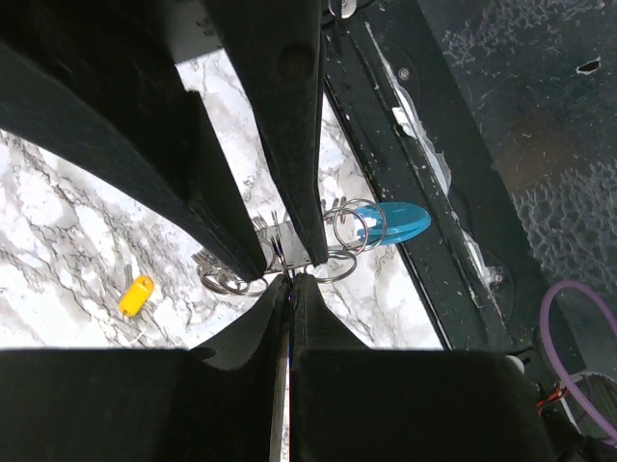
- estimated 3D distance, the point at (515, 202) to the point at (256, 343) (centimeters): 40
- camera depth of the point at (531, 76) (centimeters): 40
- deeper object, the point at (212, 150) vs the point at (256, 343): point at (212, 150)
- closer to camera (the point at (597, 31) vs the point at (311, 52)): point at (311, 52)
